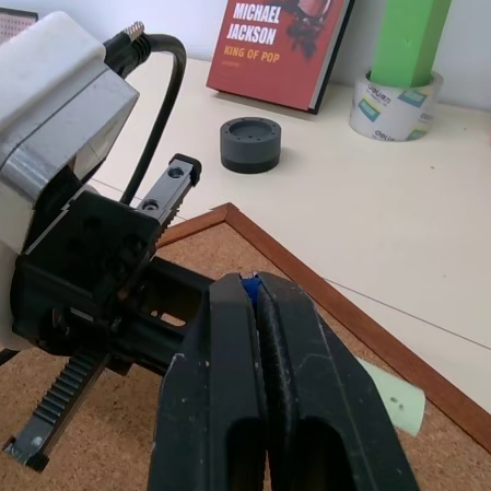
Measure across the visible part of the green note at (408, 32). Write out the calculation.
Physical size ≈ 6.2 cm
Edges: (382, 25), (439, 41)
Apparent size = √((439 - 382)² + (41 - 25)²) = 59 px
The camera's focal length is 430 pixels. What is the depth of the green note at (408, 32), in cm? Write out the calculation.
Depth = focal length × physical size / apparent size = 430 × 6.2 / 59 = 45.2 cm
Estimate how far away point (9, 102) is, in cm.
9.1
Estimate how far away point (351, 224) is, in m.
0.363
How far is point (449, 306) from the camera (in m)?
0.288
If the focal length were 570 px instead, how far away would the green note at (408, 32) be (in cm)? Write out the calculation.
Depth = focal length × physical size / apparent size = 570 × 6.2 / 59 = 59.9 cm
